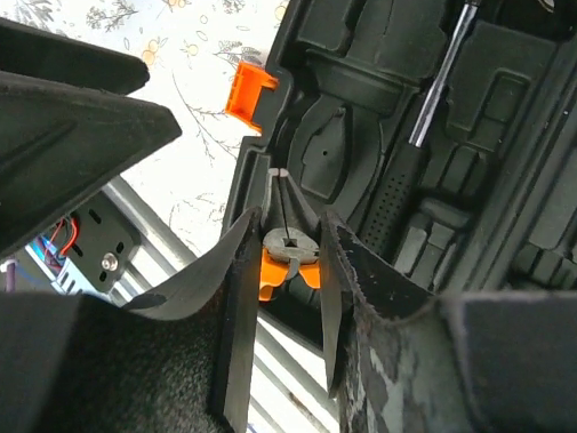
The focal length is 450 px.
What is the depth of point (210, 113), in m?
0.32
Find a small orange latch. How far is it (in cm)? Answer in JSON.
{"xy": [249, 79], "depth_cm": 29.7}
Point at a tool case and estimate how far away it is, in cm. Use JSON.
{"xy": [534, 193], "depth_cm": 21.3}
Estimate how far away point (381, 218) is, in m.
0.26
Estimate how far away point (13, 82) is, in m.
0.13
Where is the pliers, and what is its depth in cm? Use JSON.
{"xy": [290, 222], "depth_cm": 13.4}
